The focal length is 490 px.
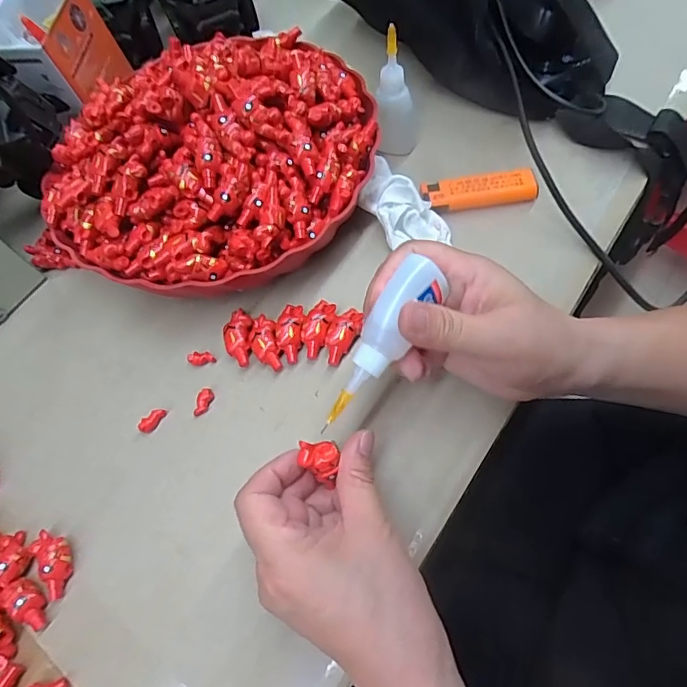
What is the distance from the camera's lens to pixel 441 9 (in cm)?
36.4

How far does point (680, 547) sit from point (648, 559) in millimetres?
16

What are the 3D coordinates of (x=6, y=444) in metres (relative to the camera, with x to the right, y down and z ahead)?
(-0.223, 0.067, 0.323)

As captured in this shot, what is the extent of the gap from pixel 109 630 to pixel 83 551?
1.85 inches

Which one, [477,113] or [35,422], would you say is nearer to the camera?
[35,422]

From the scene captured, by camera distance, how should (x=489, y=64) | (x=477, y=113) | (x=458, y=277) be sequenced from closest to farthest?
(x=458, y=277) → (x=489, y=64) → (x=477, y=113)

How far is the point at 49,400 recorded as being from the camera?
333 millimetres

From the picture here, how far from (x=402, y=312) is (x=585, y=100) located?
0.897ft

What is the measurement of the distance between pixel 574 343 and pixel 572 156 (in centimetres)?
19.4

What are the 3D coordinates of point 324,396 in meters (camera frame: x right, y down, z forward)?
(-0.012, 0.033, 0.307)

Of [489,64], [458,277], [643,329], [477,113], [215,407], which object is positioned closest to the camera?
[458,277]

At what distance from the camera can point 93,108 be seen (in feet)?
1.052

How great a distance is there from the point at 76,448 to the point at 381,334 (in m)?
0.219

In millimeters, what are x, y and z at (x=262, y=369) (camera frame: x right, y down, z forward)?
(-53, 17, 321)

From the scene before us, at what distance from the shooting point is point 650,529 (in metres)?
0.246

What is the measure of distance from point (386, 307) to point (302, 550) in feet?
0.383

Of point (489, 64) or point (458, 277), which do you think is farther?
point (489, 64)

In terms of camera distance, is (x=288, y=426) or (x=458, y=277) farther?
(x=288, y=426)

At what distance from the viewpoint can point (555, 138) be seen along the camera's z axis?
37.4 centimetres

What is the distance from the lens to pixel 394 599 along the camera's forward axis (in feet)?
0.681

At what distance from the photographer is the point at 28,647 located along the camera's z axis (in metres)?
0.269

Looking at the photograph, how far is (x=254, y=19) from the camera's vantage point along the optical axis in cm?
47.4

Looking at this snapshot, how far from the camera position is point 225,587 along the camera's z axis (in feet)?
0.872
